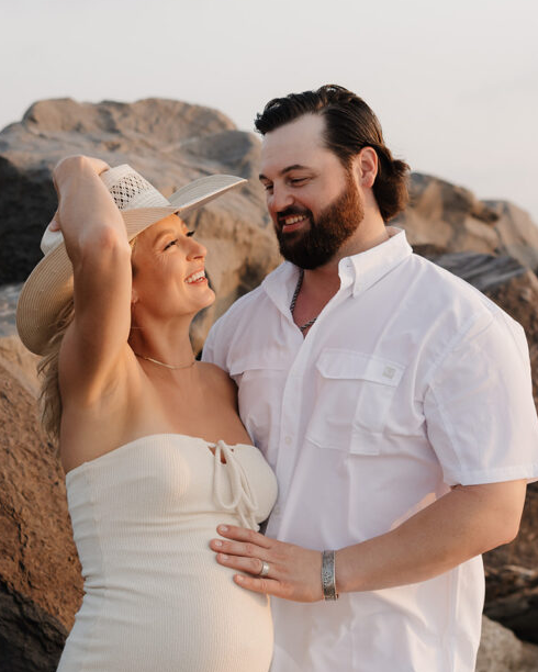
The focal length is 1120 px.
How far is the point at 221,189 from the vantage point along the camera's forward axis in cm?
310

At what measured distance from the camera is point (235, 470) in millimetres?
2756

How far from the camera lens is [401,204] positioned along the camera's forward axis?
3.45m

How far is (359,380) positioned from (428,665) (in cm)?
73

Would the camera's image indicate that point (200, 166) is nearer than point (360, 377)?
No

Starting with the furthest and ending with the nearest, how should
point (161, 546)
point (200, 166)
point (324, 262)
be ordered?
point (200, 166)
point (324, 262)
point (161, 546)

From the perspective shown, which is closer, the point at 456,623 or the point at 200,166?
the point at 456,623

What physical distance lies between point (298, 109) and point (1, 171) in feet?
11.5

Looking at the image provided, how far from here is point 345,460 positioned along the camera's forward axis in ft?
9.44

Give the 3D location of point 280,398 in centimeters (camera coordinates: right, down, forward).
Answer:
(3, 17, 307)

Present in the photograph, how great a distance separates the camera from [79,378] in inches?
103

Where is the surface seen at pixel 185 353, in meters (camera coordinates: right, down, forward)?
(-0.23, 0.05, 3.09)

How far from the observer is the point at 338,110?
3.27 meters

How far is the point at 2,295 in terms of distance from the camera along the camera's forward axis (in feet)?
18.4

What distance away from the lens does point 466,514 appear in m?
2.72

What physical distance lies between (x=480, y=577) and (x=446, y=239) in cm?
682

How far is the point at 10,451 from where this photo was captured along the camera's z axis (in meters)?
3.55

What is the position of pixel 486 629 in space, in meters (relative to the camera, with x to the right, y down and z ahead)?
(1.08, 1.45, 5.52)

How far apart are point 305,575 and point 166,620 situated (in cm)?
37

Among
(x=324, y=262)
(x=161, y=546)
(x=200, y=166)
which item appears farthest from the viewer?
(x=200, y=166)

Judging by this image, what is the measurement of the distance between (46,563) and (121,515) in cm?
97

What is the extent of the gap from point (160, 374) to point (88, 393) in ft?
1.25

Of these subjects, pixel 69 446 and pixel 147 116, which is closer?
pixel 69 446
